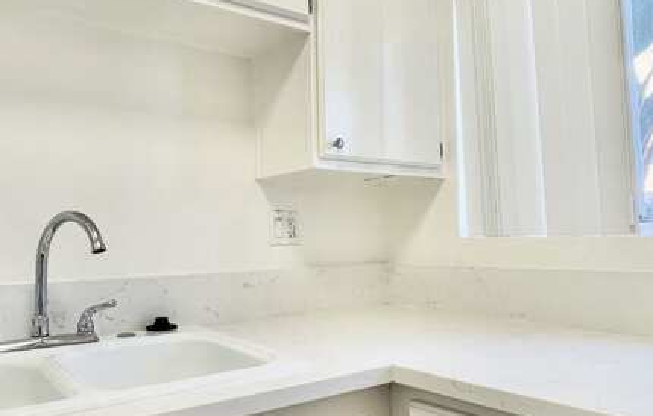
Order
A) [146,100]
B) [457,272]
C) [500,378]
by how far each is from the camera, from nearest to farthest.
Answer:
[500,378], [146,100], [457,272]

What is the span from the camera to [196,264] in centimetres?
145

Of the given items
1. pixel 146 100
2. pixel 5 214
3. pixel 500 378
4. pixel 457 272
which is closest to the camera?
pixel 500 378

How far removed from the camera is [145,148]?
138 cm

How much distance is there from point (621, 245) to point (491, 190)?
0.38 metres

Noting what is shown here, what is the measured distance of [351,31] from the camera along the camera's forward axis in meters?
1.46

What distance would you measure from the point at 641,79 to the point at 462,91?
18.9 inches

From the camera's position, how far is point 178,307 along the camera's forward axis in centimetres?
138

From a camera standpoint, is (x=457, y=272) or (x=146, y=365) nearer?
(x=146, y=365)

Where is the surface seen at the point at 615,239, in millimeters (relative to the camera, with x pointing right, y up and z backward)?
(715, -78, -1362)

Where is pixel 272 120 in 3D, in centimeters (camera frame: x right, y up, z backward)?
(-16, 26, -153)

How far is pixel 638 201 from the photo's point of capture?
1354 mm

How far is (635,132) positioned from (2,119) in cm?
156

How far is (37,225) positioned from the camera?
118 centimetres

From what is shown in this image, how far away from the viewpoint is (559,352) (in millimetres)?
1108

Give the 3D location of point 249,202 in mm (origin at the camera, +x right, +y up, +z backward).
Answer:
(-240, 16, -1579)

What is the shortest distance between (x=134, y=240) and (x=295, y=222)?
21.0 inches

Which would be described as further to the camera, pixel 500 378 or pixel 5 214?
pixel 5 214

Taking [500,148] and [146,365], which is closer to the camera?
[146,365]

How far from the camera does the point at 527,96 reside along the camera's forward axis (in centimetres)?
154

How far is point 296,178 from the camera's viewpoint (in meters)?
1.57

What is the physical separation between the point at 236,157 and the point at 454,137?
2.32 feet

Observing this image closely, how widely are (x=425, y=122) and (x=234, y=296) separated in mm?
794
